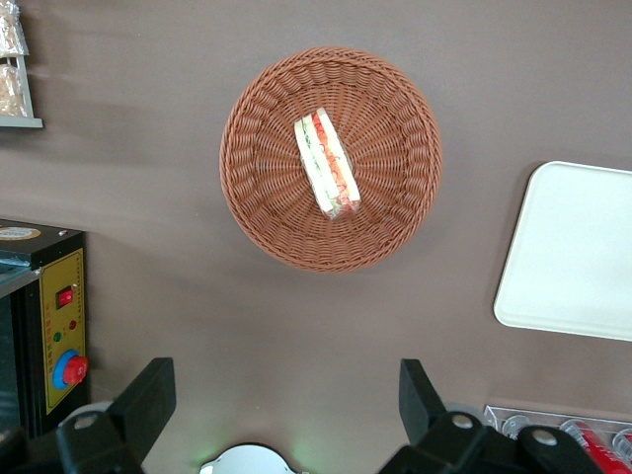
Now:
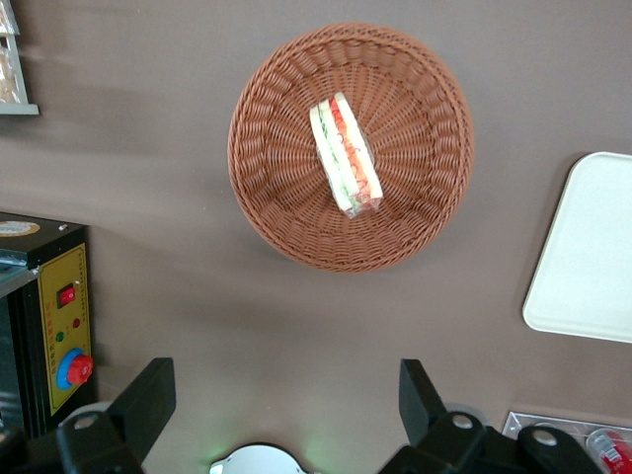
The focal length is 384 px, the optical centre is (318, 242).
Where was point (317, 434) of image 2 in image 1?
[304, 433]
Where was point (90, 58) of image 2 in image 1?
[92, 77]
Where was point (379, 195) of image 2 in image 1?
[357, 197]
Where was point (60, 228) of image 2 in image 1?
[60, 233]
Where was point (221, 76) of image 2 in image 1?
[214, 93]
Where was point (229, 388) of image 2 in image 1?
[219, 389]
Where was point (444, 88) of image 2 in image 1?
[414, 104]
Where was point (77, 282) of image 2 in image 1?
[75, 285]
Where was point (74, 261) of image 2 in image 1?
[72, 264]
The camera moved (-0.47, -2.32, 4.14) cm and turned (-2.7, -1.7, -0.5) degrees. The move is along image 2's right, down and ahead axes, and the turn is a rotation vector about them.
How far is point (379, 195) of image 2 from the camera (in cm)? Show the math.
Match in image 1: (357, 197)
Lens distortion: small
Without the rotation = (357, 197) rotated by (2.7, 1.7, 0.5) degrees = (369, 179)
Parallax in y = 179 − 195 = -16 px
Pixels from centre = 179 − 242 = -63 px
Depth = (focal length × move down − pixels from centre × move ahead) ÷ parallax = (384 × (-2.32) − (-63) × 4.14) ÷ (-16) = (-890.88 − (-260.82)) ÷ (-16) = -630.06 ÷ (-16) = 39.4 cm
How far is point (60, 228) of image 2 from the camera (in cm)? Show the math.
Match in image 1: (60, 233)
Lens distortion: small
Without the rotation = (60, 233) rotated by (2.7, 1.7, 0.5) degrees = (76, 213)
Parallax in x = 76 − 60 = 16 px
Pixels from centre = 76 − 318 = -242 px
Depth = (focal length × move right − pixels from centre × move ahead) ÷ parallax = (384 × (-0.47) − (-242) × 4.14) ÷ 16 = (-180.48 − (-1001.88)) ÷ 16 = 821.4 ÷ 16 = 51.3 cm
